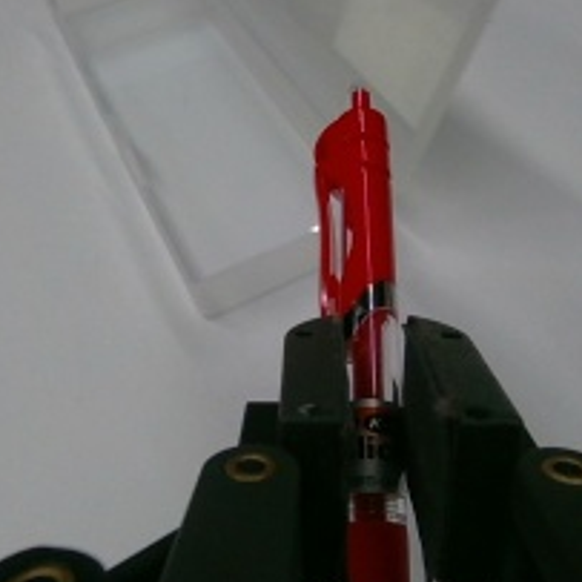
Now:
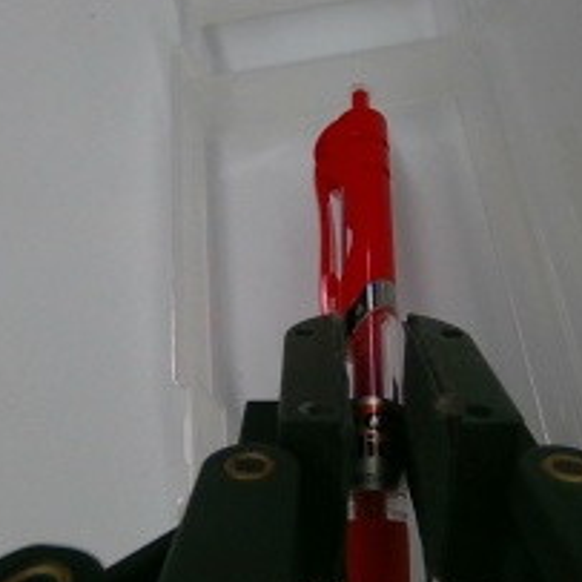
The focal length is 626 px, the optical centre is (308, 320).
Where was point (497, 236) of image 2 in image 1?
[245, 59]
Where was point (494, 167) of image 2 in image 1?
[236, 36]
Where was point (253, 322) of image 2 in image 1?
[133, 120]
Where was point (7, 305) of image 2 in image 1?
out of view
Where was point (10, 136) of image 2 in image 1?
out of view
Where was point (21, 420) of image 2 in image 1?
[17, 192]
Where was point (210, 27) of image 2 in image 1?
[64, 20]
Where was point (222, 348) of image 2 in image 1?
[120, 134]
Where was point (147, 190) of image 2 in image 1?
[54, 90]
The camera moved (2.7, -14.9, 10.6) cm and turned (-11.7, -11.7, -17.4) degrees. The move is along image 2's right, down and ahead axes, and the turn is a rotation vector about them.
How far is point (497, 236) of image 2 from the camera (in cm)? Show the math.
Match in image 1: (245, 59)
Lens distortion: small
With the camera's turn undone = (245, 59) rotated by (11.7, 11.7, 17.4) degrees = (485, -99)
Parallax in y = -99 − 236 = -335 px
Pixels from centre = -99 − 320 = -419 px
Depth = (focal length × move down − pixels from centre × move ahead) / parallax = (626 × (-14.9) − (-419) × 10.6) / (-335) = (-9327.4 − (-4441.4)) / (-335) = -4886 / (-335) = 14.6 cm
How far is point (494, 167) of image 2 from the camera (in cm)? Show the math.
Match in image 1: (236, 36)
Lens distortion: small
With the camera's turn undone = (236, 36) rotated by (11.7, 11.7, 17.4) degrees = (484, -129)
Parallax in y = -129 − 167 = -296 px
Pixels from centre = -129 − 320 = -449 px
Depth = (focal length × move down − pixels from centre × move ahead) / parallax = (626 × (-14.9) − (-449) × 10.6) / (-296) = (-9327.4 − (-4759.4)) / (-296) = -4568 / (-296) = 15.4 cm
